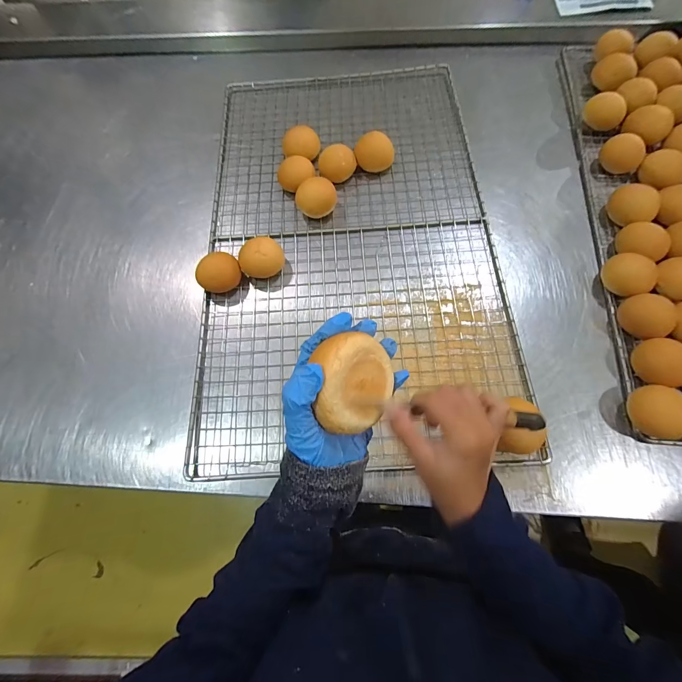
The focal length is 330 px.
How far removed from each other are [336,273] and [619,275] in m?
0.478

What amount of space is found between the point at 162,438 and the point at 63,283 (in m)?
0.386

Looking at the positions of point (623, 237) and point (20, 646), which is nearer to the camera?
point (623, 237)

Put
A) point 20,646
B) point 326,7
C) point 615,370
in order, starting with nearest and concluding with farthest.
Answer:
point 615,370
point 326,7
point 20,646

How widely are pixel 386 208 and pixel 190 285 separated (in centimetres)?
40.9

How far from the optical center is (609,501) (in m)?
0.468

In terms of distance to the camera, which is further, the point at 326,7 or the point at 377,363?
the point at 326,7

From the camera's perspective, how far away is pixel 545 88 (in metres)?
0.752

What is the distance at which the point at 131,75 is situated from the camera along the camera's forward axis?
828 millimetres

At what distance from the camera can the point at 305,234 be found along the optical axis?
653 mm

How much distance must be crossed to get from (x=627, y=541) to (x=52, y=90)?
2.256 meters

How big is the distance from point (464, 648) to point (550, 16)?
1.210 meters

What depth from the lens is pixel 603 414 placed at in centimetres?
50.7

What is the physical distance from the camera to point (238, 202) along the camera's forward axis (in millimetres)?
688

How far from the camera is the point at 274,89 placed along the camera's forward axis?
0.788 metres

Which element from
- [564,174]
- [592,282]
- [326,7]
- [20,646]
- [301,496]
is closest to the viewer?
[301,496]

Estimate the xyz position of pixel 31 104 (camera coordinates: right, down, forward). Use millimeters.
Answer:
(-741, -566, 798)

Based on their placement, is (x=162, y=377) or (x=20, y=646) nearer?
(x=162, y=377)

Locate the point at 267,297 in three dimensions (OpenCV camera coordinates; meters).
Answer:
(-0.137, -0.081, 0.616)

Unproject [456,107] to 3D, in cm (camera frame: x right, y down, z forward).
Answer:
(25.3, -51.4, 73.3)

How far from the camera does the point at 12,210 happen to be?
0.720 meters

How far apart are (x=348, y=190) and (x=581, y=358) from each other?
52.6 centimetres

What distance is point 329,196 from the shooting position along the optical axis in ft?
2.116
